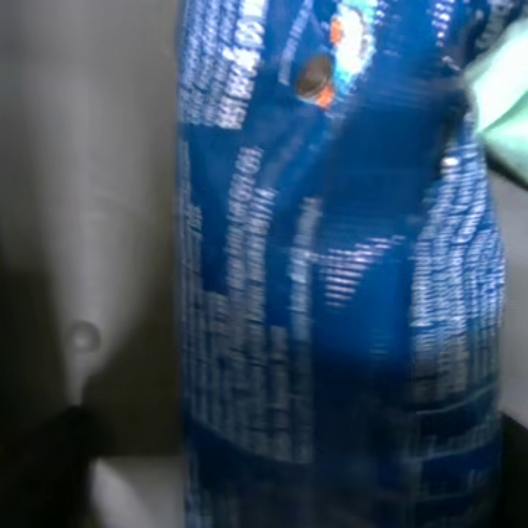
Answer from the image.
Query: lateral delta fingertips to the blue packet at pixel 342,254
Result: 0.4 inches right
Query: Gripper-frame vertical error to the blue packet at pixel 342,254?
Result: 1.7 inches up
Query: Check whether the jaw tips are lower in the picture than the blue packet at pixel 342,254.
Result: yes
